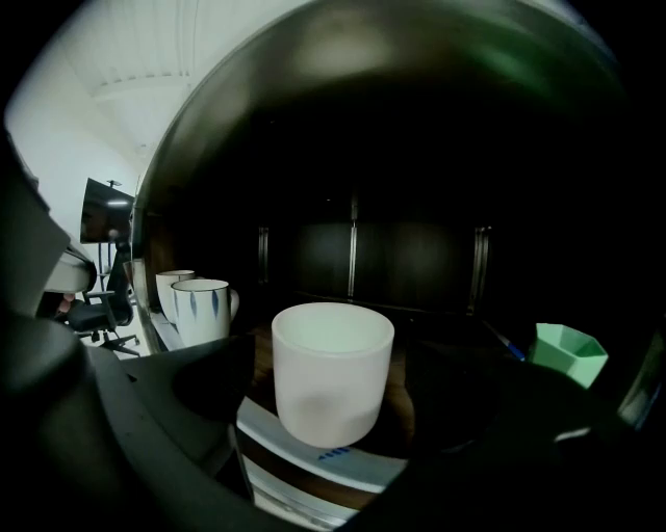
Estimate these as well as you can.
How far is the blue-striped mug at (203, 311) from me, looking through this camera?
a) 0.143 m
b) 0.087 m
a

How far into the scene is point (470, 311), counting from the camera?
a) 0.499 m
b) 0.230 m
c) 0.339 m
c

How far is point (205, 311) from me, looking through this camera?
a) 0.315 m
b) 1.501 m
c) 0.144 m
d) 0.688 m
c

distance camera point (374, 265)
a) 3.539 m
b) 0.443 m
c) 0.885 m
d) 1.770 m
b

Of point (409, 262) and point (343, 275), which has the smaller depth?
a) point (343, 275)
b) point (409, 262)
b

What distance is point (309, 230) from the camera at?
a) 0.516 m
b) 0.270 m
a

Can you tell how far point (220, 283) is from the camera?
a) 0.195 m
b) 0.413 m
c) 0.283 m
a

